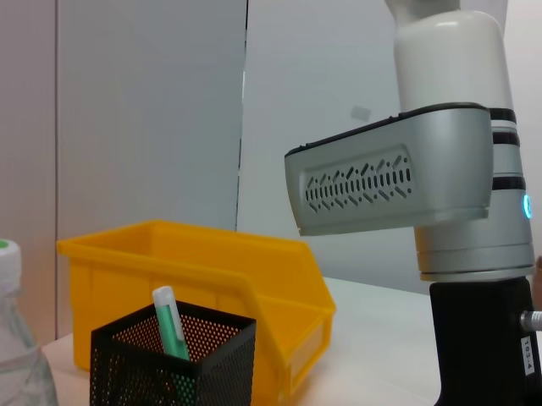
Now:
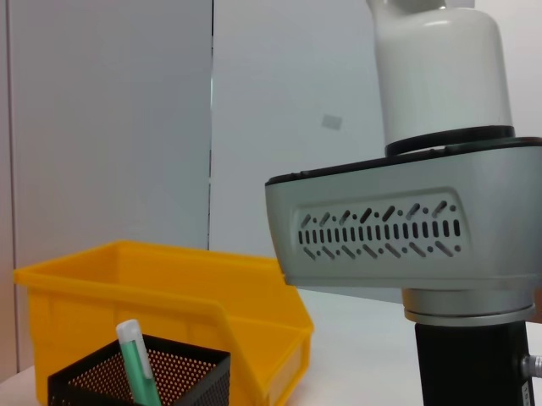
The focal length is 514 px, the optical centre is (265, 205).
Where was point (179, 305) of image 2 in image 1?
[209, 277]
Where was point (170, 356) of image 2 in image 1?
[200, 321]
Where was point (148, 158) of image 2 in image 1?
[181, 144]
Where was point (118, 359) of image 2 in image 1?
[153, 321]
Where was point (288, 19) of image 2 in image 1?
[321, 12]
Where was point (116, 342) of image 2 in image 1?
[152, 305]
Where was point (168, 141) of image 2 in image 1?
[200, 128]
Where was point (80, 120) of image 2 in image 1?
[120, 105]
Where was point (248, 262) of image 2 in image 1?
[274, 244]
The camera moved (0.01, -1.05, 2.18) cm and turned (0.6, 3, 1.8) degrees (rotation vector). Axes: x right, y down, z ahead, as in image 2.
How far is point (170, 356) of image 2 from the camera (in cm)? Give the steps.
Match in image 1: (200, 321)
Lens distortion: small
Corrected for the turn = (200, 321) rotated by (-0.6, -3, -1.8) degrees = (176, 330)
Parallax in y = 330 − 356 = -26 px
Pixels from centre = 330 − 205 = 125 px
Depth = (focal length × move down − pixels from centre × move ahead) / parallax = (514 × (-1.05) − 125 × 2.18) / (-26) = (-539.7 − 272.5) / (-26) = -812.2 / (-26) = 31.2 cm
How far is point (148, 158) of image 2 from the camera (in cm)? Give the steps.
Match in image 1: (181, 144)
Lens distortion: small
Corrected for the turn = (181, 144) rotated by (-0.6, -3, -1.8) degrees = (151, 152)
Parallax in y = 152 − 158 = -6 px, too small to triangulate
Depth by eye ≈ 69.5 cm
